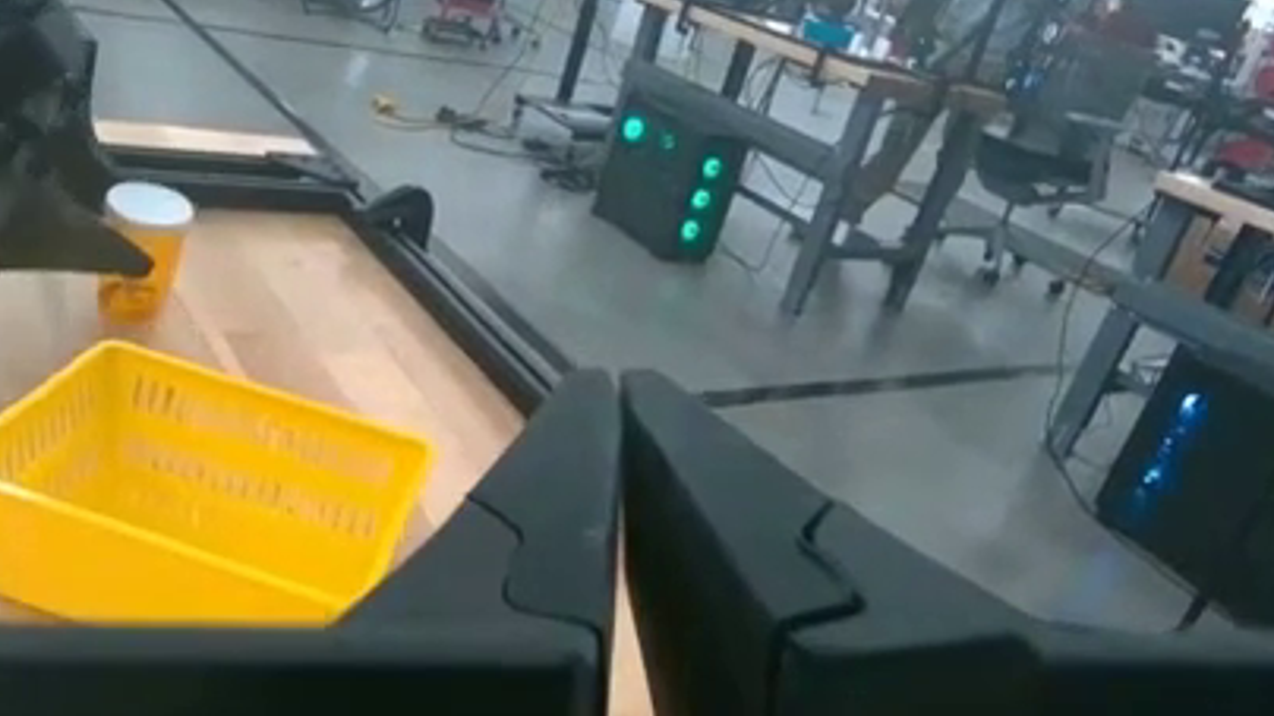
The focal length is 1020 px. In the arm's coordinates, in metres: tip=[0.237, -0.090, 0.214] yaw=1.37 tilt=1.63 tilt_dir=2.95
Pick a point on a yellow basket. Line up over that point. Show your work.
Yellow basket: pixel (181, 496)
Where the gripper would land: below the image
Error right in the image ≈ -0.099 m
Error up in the image ≈ 0.288 m
Image right, in the arm's axes = (cos(yaw), sin(yaw)) = (cos(1.37), sin(1.37)) = (0.199, 0.980)
Image up, in the arm's axes = (-sin(yaw), cos(yaw)) = (-0.980, 0.199)
Move = error right × image right + error up × image up = -0.099 × (0.199, 0.980) + 0.288 × (-0.980, 0.199) = (-0.302, -0.040) m
New position = tip + move = (0.237, -0.090) + (-0.302, -0.040) = (-0.065, -0.130) m
Length of the move = √((-0.302)² + (-0.040)²) = 0.305 m
Lined up already (within 0.02 m)? 0.305 ≥ 0.02, so no
